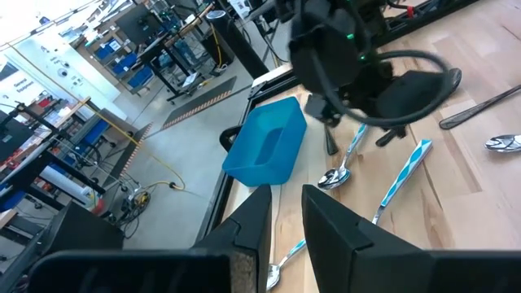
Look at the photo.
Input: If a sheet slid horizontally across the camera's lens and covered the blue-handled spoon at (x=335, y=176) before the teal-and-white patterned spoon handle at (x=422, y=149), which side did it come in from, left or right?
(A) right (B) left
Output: B
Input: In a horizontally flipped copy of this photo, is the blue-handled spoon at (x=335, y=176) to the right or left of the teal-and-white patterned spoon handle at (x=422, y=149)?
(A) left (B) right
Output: B
